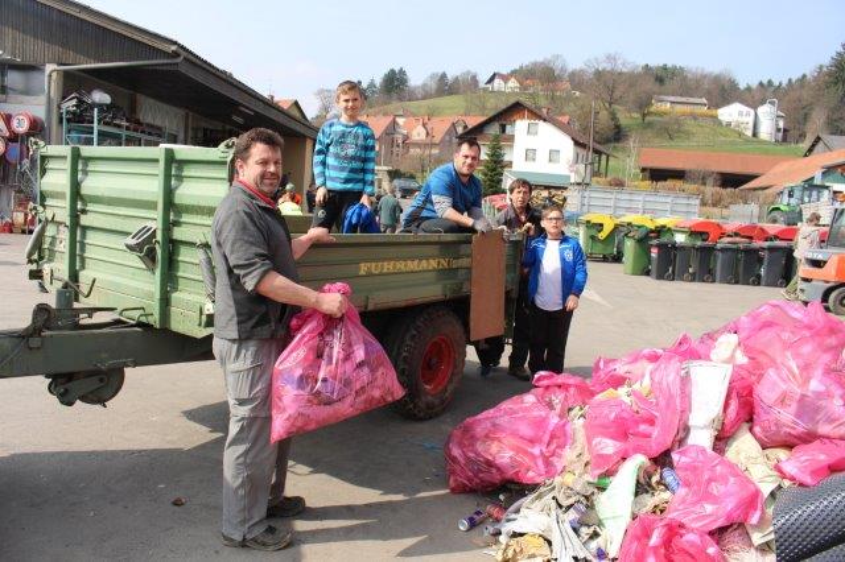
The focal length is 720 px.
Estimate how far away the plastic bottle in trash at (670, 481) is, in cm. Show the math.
Endpoints: (664, 466), (676, 493)
Actual span ~ 14.2 cm
Span in pixels = sqrt((676 - 664)**2 + (493 - 466)**2) = 30 px
Distance = focal length * actual span / span in pixels = 720 * 14.2 / 30 = 340.8 cm
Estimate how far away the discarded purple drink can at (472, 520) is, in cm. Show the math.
Endpoints: (458, 528), (486, 512)
Actual span ~ 17.4 cm
Span in pixels = sqrt((486 - 458)**2 + (528 - 512)**2) = 32 px
Distance = focal length * actual span / span in pixels = 720 * 17.4 / 32 = 391.5 cm
